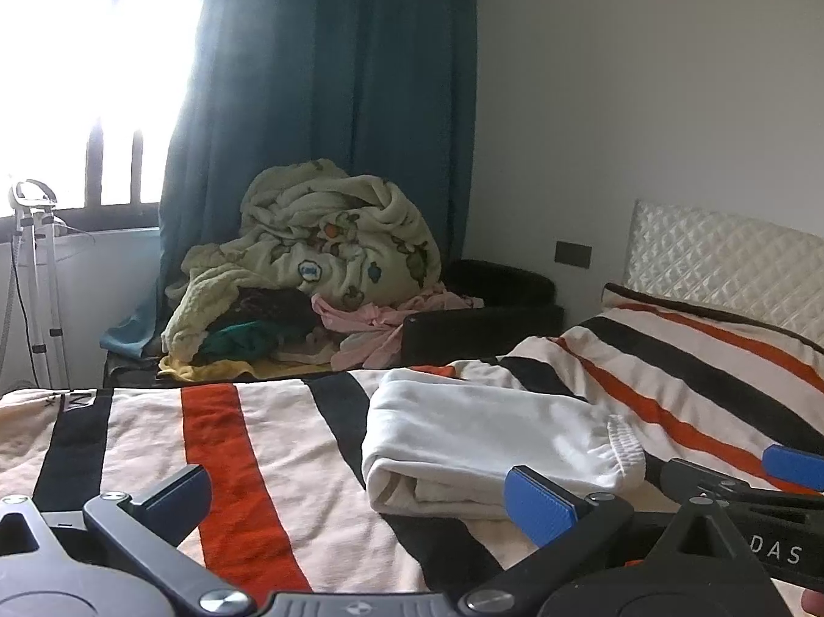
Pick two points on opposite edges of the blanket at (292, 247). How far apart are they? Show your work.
Physical span ≈ 82.1 cm
Edges: (186, 277), (418, 212)
Span in pixels = √((418 − 186)² + (277 − 212)²) = 241 px
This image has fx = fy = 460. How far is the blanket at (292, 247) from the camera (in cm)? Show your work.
Depth = focal length × physical span / span in pixels = 460 × 82.1 / 241 = 156.7 cm
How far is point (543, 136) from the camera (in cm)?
162.4
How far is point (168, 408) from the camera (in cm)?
67.1
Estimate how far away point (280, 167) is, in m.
1.64
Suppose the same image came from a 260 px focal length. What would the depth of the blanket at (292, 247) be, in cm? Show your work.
Depth = focal length × physical span / span in pixels = 260 × 82.1 / 241 = 88.6 cm
